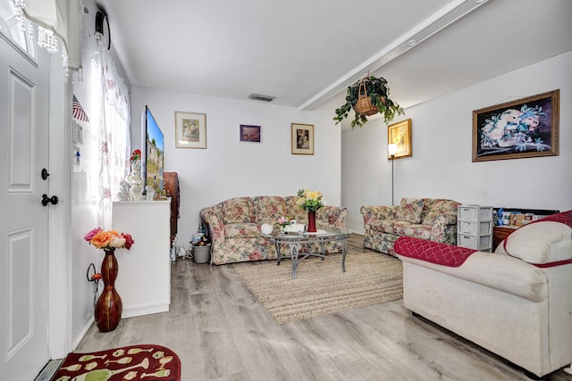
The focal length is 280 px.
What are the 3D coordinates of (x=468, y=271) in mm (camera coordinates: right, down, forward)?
(1099, 489, 1680)

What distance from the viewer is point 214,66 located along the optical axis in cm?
358

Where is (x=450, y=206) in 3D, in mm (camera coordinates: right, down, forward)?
(2410, 235, 4082)

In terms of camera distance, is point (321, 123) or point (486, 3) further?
point (321, 123)

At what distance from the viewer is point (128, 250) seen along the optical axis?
229 cm

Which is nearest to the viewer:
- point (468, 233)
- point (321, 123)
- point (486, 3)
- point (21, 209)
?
point (21, 209)

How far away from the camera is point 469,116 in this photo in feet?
13.8

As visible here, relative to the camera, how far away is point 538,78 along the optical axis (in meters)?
3.41

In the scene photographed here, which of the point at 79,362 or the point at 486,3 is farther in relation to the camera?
the point at 486,3

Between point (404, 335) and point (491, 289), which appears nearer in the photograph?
point (491, 289)

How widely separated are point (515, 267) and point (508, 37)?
261 cm

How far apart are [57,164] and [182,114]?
312 centimetres

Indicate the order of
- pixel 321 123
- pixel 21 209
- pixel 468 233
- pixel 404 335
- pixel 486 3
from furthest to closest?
pixel 321 123 → pixel 468 233 → pixel 486 3 → pixel 404 335 → pixel 21 209

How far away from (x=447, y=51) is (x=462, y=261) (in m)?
2.55

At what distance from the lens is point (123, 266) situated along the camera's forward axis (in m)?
2.28

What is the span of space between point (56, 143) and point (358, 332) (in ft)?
7.66

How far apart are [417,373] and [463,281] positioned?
63 centimetres

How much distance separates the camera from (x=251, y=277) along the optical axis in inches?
128

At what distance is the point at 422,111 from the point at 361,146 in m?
1.77

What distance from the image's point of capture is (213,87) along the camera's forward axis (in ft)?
14.3

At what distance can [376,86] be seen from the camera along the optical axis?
2799mm

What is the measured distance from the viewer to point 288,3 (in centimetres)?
234

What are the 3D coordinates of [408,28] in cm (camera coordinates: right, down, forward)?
(119, -157, 270)
